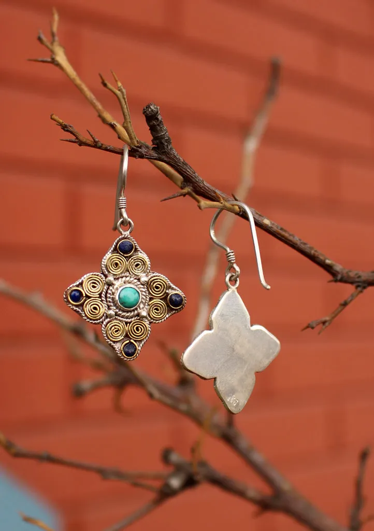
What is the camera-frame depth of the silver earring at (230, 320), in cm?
21.4
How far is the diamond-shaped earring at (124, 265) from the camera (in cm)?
21.8
